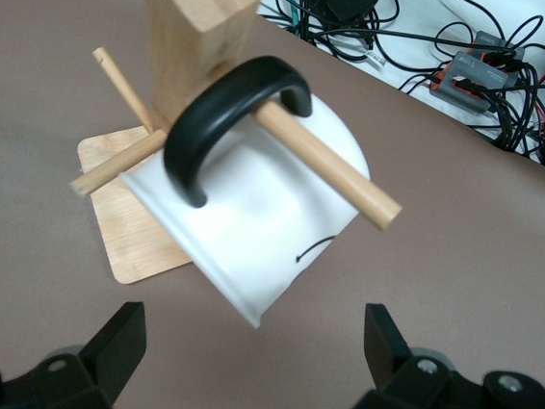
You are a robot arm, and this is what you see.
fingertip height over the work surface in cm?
around 26.5 cm
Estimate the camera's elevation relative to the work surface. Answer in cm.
around 43.4 cm
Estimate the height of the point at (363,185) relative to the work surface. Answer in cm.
around 33.4 cm
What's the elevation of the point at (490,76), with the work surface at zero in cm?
around 4.6 cm
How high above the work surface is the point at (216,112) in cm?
around 32.3 cm
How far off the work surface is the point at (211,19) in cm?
around 34.1 cm
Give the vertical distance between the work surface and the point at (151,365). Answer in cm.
around 0.0 cm
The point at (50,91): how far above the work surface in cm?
around 0.0 cm
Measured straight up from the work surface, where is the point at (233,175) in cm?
around 29.2 cm
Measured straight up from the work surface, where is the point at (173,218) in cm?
around 29.0 cm
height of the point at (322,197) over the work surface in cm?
around 29.2 cm
